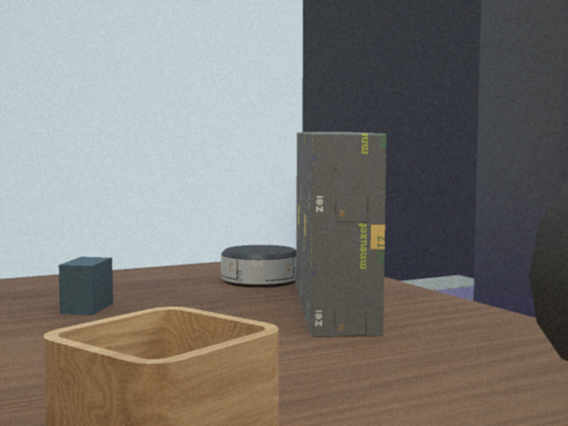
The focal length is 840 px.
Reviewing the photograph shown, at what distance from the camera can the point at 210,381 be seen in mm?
377

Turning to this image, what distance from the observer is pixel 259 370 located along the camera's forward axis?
0.403 metres

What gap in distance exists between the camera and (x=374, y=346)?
2.091ft

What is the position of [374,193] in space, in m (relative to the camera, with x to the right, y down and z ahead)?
(0.071, -0.015, 0.657)

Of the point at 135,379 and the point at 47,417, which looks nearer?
the point at 135,379

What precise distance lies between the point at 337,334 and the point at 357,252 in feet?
0.222

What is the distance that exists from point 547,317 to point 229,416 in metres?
0.157

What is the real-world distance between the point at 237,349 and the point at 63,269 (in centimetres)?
39.5

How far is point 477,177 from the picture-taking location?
5.914 ft

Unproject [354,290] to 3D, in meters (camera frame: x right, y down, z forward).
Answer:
(0.056, 0.061, 0.664)

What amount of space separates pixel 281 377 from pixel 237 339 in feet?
0.561

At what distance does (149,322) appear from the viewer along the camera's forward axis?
1.493ft

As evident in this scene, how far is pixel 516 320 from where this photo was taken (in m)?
0.725

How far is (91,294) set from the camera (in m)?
0.742

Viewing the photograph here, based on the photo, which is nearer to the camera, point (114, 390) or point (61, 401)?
point (114, 390)

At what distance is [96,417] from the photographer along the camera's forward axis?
1.235 feet
